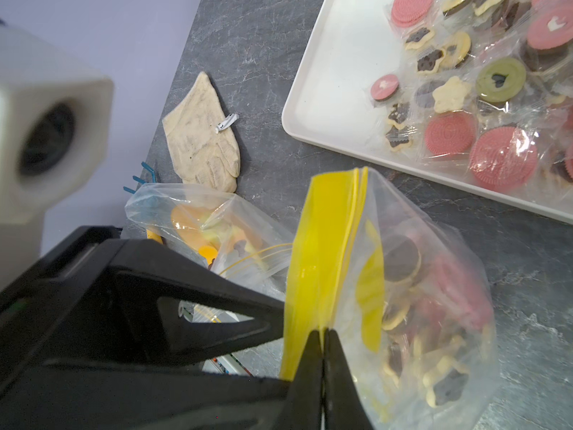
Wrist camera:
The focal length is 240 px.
In the photo, the white tray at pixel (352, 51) is found to the right of the gripper.
The up/down offset of the white tray from the tool axis, in the gripper frame, is 118 mm up.
The forward offset of the white tray from the gripper's fingertips along the tool axis is 290 mm.
